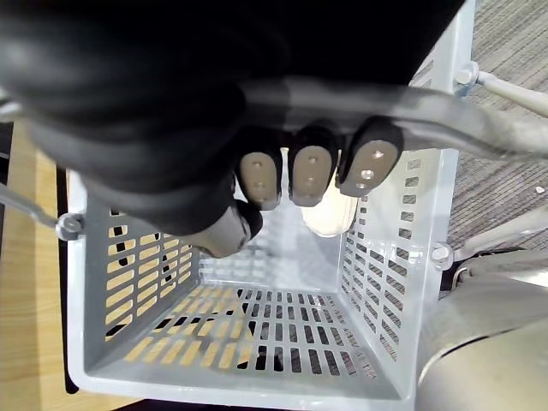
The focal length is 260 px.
> Tell me the distance from the viewpoint to pixel x=415, y=217.
[a] 39.3cm
[b] 18.7cm
b
> Depth-wise, how much farther is pixel x=319, y=185 than pixel x=427, y=113? Answer in cm.
2.5cm
> Depth estimate for pixel x=356, y=151, please.
[a] 16.0cm
[b] 7.7cm
[c] 11.1cm
b
> which of pixel x=71, y=306 and pixel x=377, y=261 does the camera see from farther away
[a] pixel x=71, y=306
[b] pixel x=377, y=261
b
> Tell me the distance from the viewpoint to pixel x=157, y=247.
[a] 27.0cm
[b] 39.8cm
[c] 18.4cm
a
> how far away is pixel x=415, y=217 from pixel x=157, y=247
[a] 46.6cm
[b] 12.2cm
[c] 91.1cm
[d] 23.8cm
d
